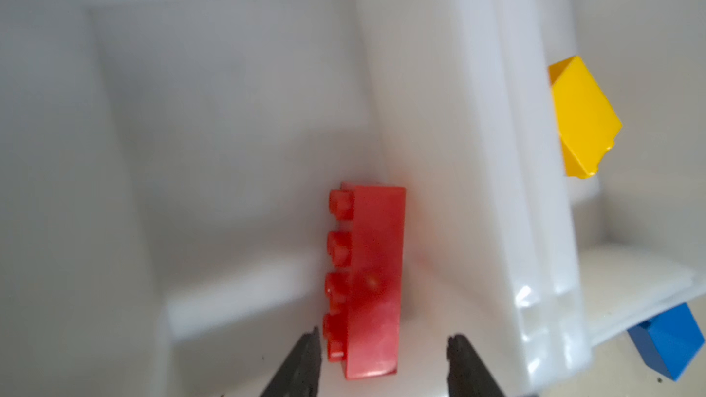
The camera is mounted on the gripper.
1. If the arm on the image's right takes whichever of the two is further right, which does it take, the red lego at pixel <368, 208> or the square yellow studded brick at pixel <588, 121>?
the square yellow studded brick
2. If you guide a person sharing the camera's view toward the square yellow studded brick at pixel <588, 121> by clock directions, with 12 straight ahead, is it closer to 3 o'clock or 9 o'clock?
3 o'clock
